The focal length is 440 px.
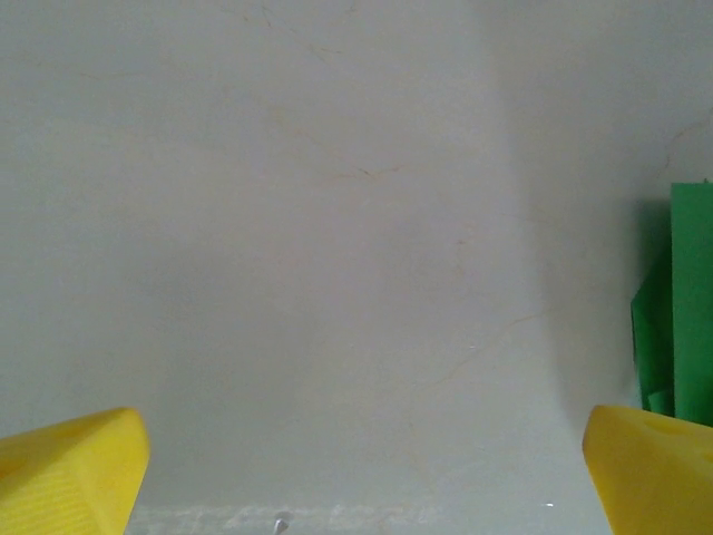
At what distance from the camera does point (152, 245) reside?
0.145m

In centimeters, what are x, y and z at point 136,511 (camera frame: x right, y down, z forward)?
(-7.2, 8.0, 14.1)

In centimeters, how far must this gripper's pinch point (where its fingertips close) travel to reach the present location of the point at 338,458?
8.3

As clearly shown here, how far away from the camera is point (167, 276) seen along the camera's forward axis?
0.480 feet

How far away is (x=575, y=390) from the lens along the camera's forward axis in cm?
21.1

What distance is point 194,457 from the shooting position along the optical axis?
0.148m

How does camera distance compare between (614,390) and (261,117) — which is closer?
(261,117)

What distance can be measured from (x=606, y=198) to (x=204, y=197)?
19.3 centimetres

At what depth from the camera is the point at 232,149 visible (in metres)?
0.155

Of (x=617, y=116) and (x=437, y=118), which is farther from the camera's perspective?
(x=617, y=116)

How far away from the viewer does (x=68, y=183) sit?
0.136 m

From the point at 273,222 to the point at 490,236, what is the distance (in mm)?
96

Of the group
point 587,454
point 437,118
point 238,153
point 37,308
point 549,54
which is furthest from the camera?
point 549,54

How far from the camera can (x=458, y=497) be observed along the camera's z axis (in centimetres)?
18.6

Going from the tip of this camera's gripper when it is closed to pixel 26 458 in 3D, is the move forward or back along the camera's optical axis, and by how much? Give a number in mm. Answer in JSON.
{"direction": "back", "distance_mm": 23}

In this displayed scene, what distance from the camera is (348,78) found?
17.1 centimetres

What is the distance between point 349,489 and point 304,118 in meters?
0.143

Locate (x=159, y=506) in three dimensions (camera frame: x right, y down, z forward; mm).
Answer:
(-66, 80, 144)

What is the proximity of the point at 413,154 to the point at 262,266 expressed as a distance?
78 mm

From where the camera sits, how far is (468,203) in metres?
0.190

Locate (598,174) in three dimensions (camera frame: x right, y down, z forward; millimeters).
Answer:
(122, -47, 220)

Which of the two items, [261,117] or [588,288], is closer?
[261,117]

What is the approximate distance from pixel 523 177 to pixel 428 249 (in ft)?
0.200

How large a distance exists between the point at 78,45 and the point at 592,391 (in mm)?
256

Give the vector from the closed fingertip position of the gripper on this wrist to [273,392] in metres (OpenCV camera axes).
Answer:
(-0.032, 0.011, 0.065)

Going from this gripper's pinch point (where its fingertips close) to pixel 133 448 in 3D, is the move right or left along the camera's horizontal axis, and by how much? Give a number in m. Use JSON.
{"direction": "left", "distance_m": 0.048}

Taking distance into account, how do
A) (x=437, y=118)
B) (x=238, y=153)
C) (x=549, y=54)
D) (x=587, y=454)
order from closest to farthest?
(x=587, y=454), (x=238, y=153), (x=437, y=118), (x=549, y=54)
